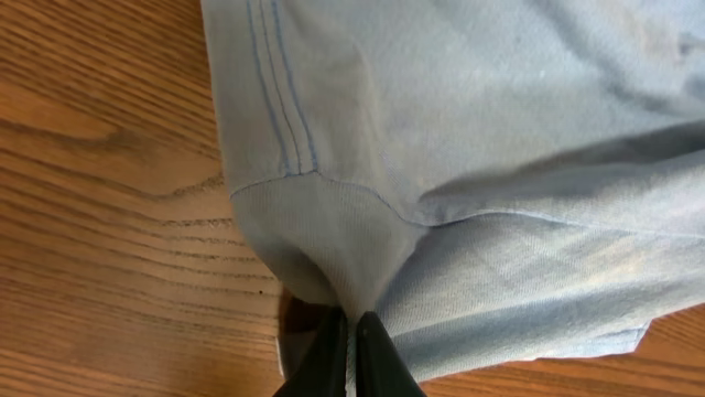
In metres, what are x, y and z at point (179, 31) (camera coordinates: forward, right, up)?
(0.120, -0.059, 0.057)

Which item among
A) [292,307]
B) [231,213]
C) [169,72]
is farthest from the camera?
[292,307]

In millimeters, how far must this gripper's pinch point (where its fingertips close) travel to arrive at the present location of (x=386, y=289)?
59

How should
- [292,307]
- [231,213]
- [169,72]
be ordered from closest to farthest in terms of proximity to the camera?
1. [169,72]
2. [231,213]
3. [292,307]

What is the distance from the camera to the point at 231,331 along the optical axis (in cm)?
17.0

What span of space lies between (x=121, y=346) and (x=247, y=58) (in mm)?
146

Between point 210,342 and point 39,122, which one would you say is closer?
point 39,122

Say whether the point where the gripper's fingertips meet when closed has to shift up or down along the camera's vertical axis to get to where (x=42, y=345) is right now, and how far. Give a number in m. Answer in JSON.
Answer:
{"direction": "down", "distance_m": 0.034}

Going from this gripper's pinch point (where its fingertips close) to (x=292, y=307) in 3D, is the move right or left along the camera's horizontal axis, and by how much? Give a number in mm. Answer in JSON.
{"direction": "left", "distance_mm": 28}

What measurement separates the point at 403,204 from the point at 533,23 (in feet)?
0.271

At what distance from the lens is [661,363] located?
0.680ft

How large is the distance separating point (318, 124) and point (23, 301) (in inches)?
5.92

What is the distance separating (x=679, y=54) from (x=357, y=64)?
0.127m

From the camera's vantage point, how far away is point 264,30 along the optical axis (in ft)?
0.396

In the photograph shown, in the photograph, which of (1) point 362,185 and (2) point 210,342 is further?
(2) point 210,342

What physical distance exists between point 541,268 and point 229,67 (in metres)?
0.156

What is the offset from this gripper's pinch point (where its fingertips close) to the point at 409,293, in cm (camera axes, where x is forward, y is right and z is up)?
(6.0, 2.5, -0.7)

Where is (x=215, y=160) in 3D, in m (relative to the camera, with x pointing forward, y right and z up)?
(0.138, -0.053, 0.015)

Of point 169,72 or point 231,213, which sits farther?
point 231,213

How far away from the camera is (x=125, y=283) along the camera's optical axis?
0.509ft

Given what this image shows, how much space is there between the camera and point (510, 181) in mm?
153

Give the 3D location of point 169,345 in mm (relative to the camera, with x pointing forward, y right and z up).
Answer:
(170, -88, -70)

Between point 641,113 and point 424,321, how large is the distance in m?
0.128

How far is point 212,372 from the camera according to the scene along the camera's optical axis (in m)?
0.179

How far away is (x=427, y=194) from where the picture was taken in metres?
0.152

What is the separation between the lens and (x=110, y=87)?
0.409 ft

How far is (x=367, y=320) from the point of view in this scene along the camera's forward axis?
83 millimetres
